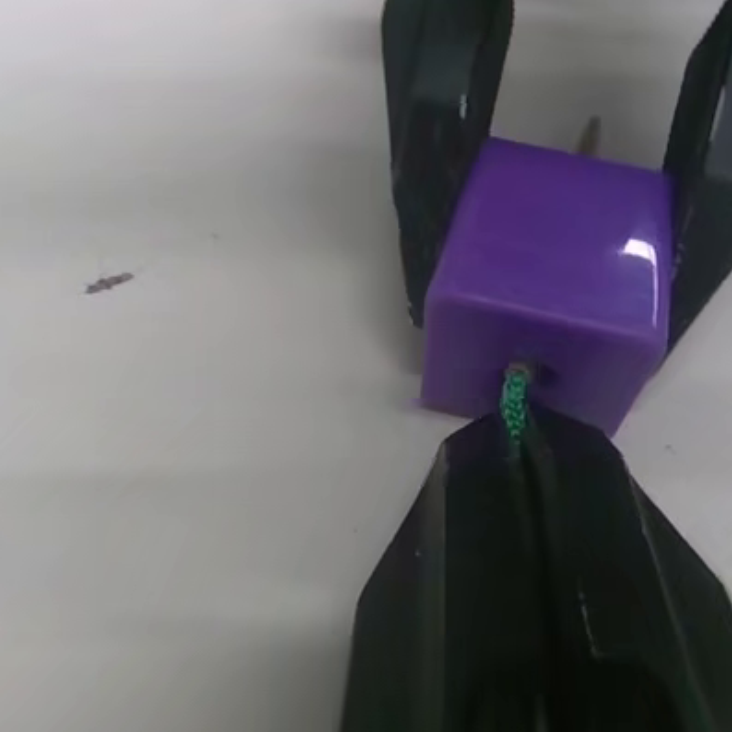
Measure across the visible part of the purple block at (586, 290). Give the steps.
Physical size ~ 3.0 cm
Endpoints: (436, 271), (668, 301)
Apparent size = sqrt((668 - 436)**2 + (301 - 271)**2) = 234 px
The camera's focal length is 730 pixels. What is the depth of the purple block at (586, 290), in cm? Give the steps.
Depth = focal length * physical size / apparent size = 730 * 3.0 / 234 = 9.4 cm
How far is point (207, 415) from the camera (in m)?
0.109
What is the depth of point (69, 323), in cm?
11.7
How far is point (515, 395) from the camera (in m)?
0.095
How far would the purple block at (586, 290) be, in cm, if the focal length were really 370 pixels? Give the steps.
Depth = focal length * physical size / apparent size = 370 * 3.0 / 234 = 4.7 cm
